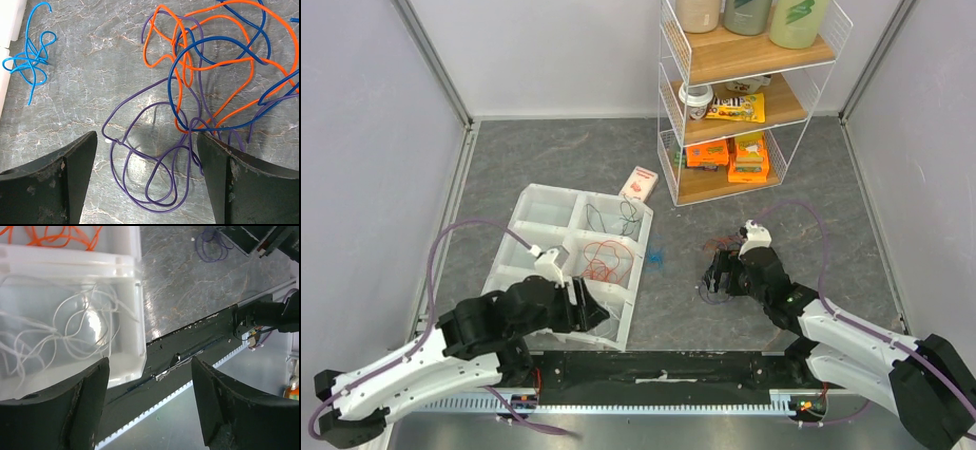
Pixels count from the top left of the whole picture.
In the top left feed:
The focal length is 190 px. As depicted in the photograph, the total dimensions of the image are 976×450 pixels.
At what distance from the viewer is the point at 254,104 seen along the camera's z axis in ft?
0.475

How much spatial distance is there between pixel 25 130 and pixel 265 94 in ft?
0.856

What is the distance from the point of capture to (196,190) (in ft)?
0.529

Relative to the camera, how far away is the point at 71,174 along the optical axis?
0.100 metres

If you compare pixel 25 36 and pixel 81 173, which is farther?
pixel 25 36

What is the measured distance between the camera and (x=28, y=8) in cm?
22.5

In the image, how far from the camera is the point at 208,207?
0.518 ft

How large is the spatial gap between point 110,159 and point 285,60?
17.2cm

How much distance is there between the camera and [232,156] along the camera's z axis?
3.67 inches

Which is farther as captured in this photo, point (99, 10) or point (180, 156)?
point (99, 10)

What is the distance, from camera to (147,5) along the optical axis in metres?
0.174

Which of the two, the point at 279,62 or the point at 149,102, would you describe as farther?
the point at 149,102

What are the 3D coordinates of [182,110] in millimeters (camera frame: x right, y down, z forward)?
(29, -1, 164)

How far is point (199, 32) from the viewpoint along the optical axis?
158 mm

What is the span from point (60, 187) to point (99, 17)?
16.8 cm

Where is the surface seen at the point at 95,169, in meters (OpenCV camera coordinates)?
(-0.057, 0.061, 0.197)

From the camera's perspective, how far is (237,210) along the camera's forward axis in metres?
0.085

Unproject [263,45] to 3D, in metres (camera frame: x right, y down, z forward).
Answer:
(0.086, -0.050, 0.142)

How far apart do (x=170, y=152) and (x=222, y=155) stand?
7.3 cm

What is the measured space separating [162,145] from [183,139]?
2.0 cm

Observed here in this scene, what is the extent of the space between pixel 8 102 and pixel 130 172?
0.623ft

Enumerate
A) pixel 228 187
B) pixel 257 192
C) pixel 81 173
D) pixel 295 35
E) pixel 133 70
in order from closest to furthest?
1. pixel 257 192
2. pixel 228 187
3. pixel 81 173
4. pixel 295 35
5. pixel 133 70

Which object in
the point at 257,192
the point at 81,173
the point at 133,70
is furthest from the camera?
the point at 133,70
